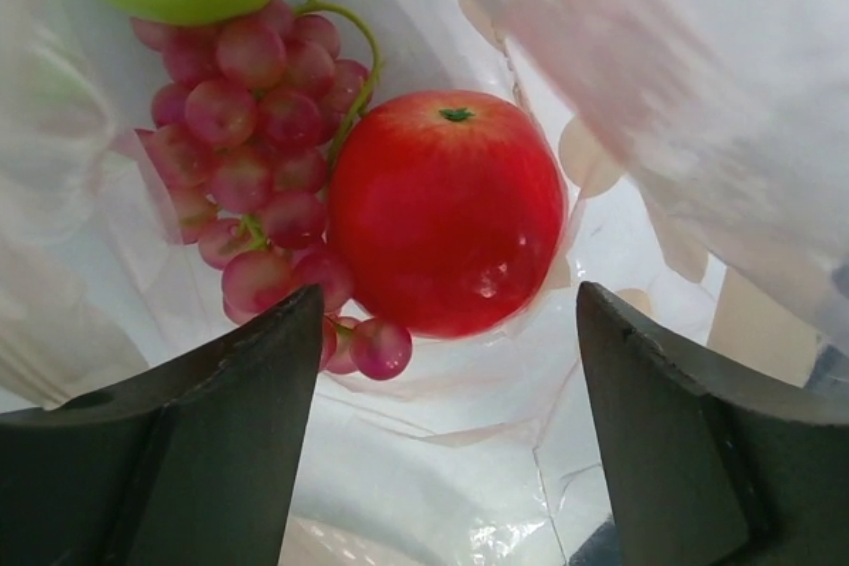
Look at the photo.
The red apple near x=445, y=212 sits two centimetres from the gripper's fingertips.
